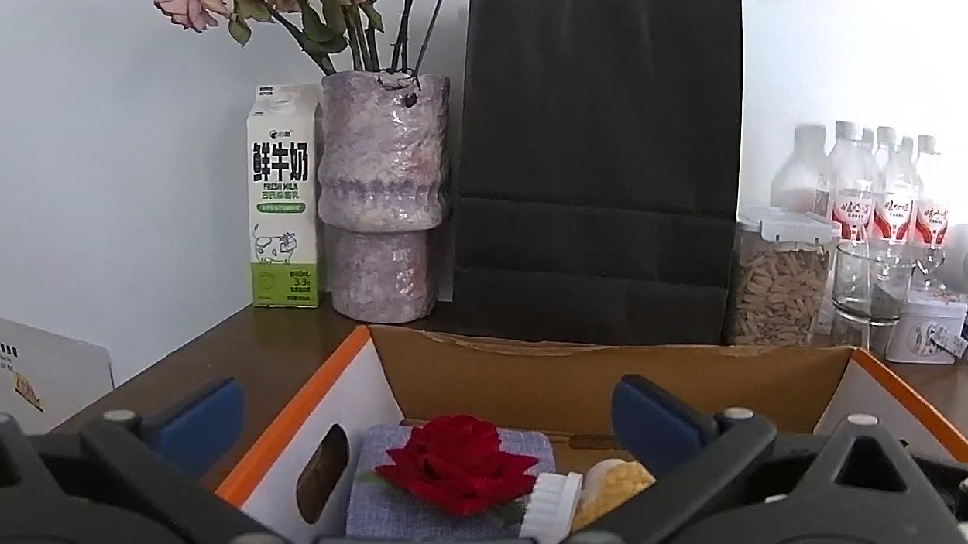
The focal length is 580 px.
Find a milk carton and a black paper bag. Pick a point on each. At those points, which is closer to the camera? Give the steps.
Milk carton: pixel (281, 126), depth ≈ 57.4 cm
Black paper bag: pixel (599, 133), depth ≈ 49.3 cm
Compare the depths: 49.3 < 57.4
Closer: black paper bag
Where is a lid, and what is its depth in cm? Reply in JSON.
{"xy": [776, 224], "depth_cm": 45.4}
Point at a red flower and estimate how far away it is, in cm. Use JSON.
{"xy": [454, 465], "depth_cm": 21.2}
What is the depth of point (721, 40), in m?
0.439
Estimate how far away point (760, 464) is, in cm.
7.8
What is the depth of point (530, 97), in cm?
50.4
